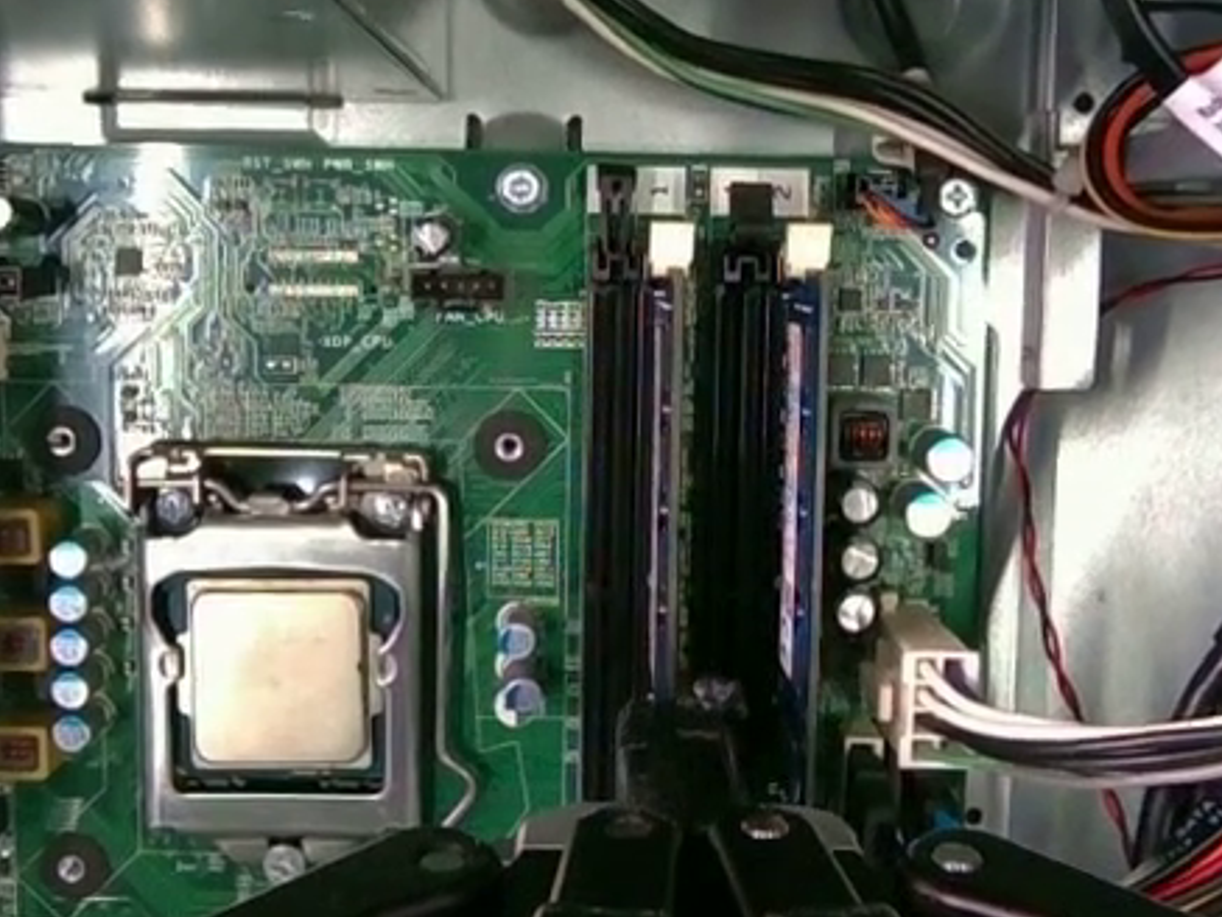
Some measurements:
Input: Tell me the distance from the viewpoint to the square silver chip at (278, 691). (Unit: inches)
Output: 7.3 inches
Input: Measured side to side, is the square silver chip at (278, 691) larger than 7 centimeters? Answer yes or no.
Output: no
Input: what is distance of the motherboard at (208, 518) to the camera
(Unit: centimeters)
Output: 18.3 centimeters
